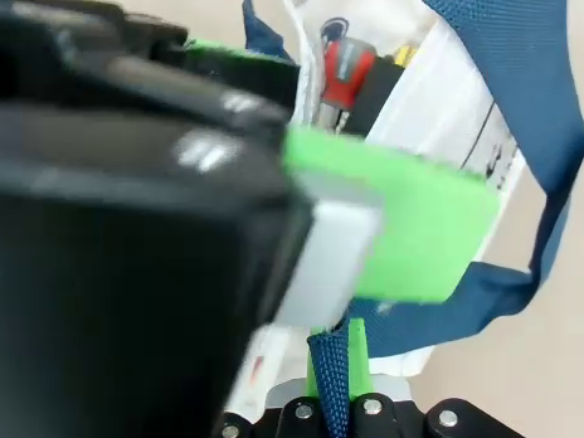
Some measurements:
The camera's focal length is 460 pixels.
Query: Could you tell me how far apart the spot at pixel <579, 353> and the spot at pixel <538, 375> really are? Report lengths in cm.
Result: 4.3cm
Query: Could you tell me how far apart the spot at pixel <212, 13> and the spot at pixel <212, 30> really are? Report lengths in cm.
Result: 1.7cm
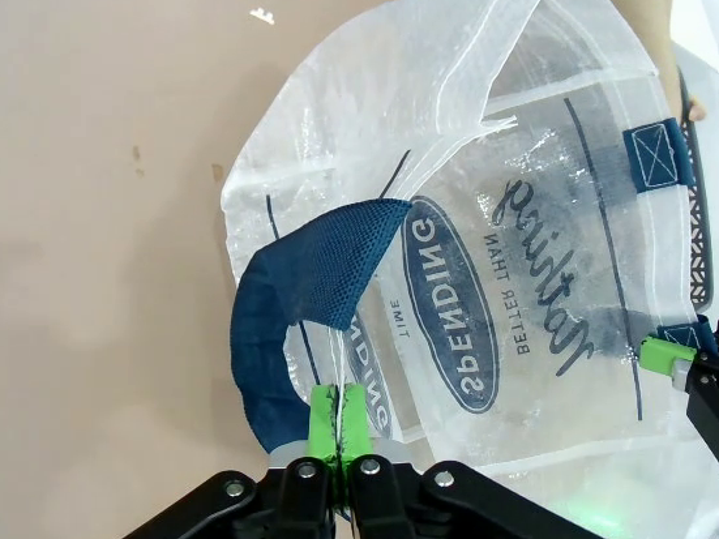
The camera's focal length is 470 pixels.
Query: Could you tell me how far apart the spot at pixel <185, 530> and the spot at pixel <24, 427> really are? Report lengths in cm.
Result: 25.1cm
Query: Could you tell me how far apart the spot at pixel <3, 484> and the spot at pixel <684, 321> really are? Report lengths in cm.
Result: 41.6cm
